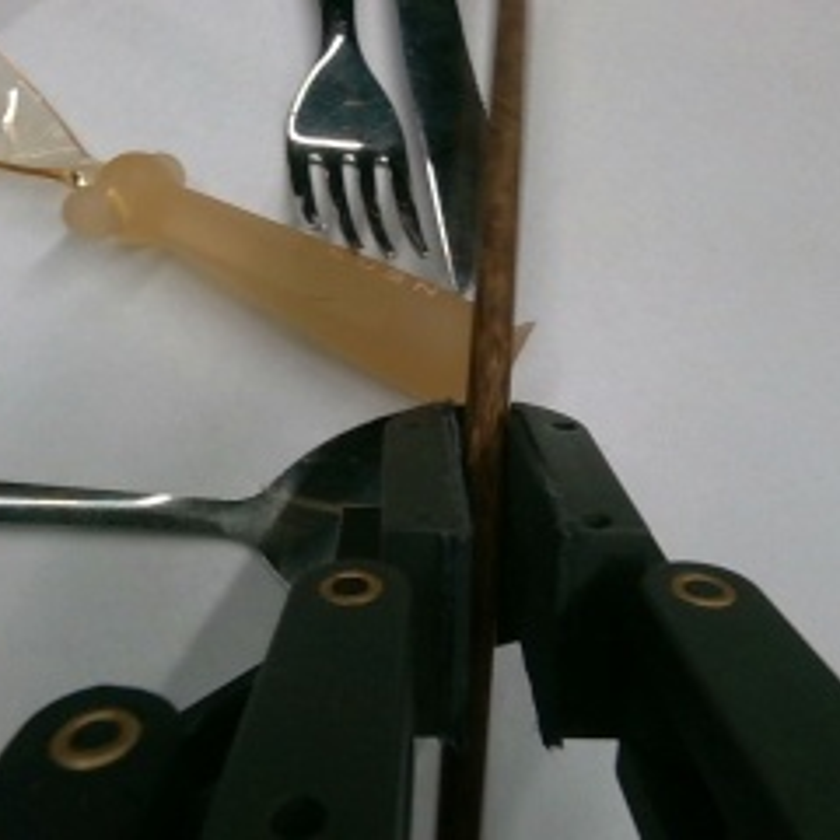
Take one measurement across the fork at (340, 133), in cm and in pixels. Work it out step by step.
Real size ≈ 2.3 cm
Opposite edges: (287, 143), (397, 123)
Apparent size = √((397 - 287)² + (143 - 123)²) = 112 px
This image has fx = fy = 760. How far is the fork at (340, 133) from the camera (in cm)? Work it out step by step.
Distance = focal length · real size / apparent size = 760 · 2.3 / 112 = 15.6 cm
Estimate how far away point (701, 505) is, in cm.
13.2
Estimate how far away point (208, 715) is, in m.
0.06
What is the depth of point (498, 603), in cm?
9.2
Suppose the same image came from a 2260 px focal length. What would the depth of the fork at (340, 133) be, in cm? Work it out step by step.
Distance = focal length · real size / apparent size = 2260 · 2.3 / 112 = 46.4 cm
